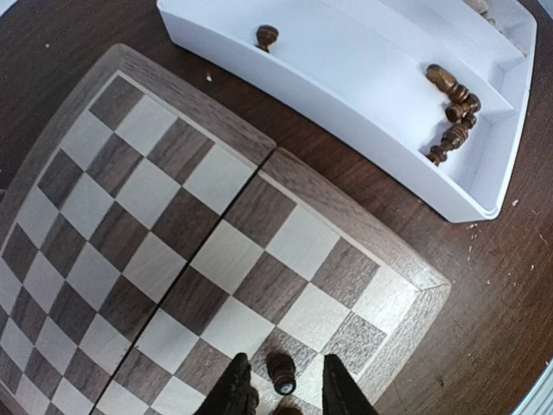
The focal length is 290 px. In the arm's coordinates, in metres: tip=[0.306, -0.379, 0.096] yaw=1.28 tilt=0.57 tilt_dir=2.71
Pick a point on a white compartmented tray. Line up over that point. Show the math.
White compartmented tray: pixel (348, 60)
Spot straight below the gripper: (277, 327)
Error right in the picture ≈ 0.052 m
Error up in the picture ≈ 0.182 m
Picture right, in the arm's axes = (cos(yaw), sin(yaw)) = (cos(1.28), sin(1.28)) = (0.287, 0.958)
Picture up, in the arm's axes = (-sin(yaw), cos(yaw)) = (-0.958, 0.287)
Move = error right * picture right + error up * picture up = 0.052 * (0.287, 0.958) + 0.182 * (-0.958, 0.287) = (-0.159, 0.102) m
New position = tip + move = (0.306, -0.379) + (-0.159, 0.102) = (0.147, -0.277) m
Distance to move = sqrt((-0.159)^2 + 0.102^2) = 0.189 m
Lined up before moving (within 0.02 m)? 0.189 >= 0.02, so no
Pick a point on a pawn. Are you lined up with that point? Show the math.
Pawn: pixel (455, 111)
Spot straight below the gripper: (277, 327)
Error right in the picture ≈ 0.134 m
Error up in the picture ≈ 0.144 m
Picture right, in the arm's axes = (cos(yaw), sin(yaw)) = (cos(1.28), sin(1.28)) = (0.287, 0.958)
Picture up, in the arm's axes = (-sin(yaw), cos(yaw)) = (-0.958, 0.287)
Move = error right * picture right + error up * picture up = 0.134 * (0.287, 0.958) + 0.144 * (-0.958, 0.287) = (-0.099, 0.170) m
New position = tip + move = (0.306, -0.379) + (-0.099, 0.170) = (0.207, -0.209) m
Distance to move = sqrt((-0.099)^2 + 0.170^2) = 0.197 m
Lined up (within 0.02 m)? 0.197 >= 0.02, so no
